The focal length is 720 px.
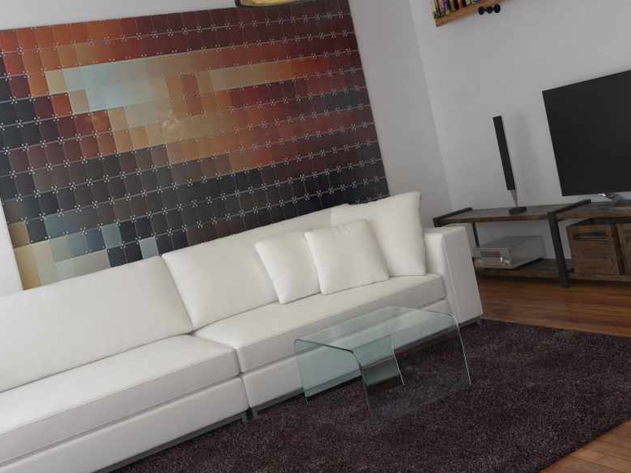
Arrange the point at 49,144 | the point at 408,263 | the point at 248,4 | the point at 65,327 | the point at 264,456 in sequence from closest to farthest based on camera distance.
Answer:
the point at 264,456, the point at 248,4, the point at 65,327, the point at 408,263, the point at 49,144

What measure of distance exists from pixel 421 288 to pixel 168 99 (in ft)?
6.92

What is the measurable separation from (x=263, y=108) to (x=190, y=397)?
8.00 feet

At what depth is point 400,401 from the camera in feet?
10.2

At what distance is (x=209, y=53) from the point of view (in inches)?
193

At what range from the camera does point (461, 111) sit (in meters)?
5.62

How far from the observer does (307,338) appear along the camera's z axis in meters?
3.42

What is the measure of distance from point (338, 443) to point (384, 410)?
0.24 meters

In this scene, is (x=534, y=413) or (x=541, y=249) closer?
(x=534, y=413)

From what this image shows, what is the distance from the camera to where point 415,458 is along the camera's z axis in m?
2.70

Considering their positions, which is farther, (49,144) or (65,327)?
(49,144)

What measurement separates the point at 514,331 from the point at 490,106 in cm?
204

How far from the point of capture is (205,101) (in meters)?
4.89

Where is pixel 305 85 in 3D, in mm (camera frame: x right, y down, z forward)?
(-72, -1118, 5289)

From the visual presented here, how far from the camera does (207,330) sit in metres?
3.88

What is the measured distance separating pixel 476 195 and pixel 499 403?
2.90 meters

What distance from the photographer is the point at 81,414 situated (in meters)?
3.08

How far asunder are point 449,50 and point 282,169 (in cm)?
164

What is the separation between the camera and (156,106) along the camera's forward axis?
4719 mm

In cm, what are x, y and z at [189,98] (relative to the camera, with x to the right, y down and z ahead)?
(-85, -94, 483)

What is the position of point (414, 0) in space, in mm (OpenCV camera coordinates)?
(793, -1900, 5752)

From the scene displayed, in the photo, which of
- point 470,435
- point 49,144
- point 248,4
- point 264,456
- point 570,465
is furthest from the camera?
point 49,144

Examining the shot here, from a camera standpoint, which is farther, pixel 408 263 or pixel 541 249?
pixel 541 249
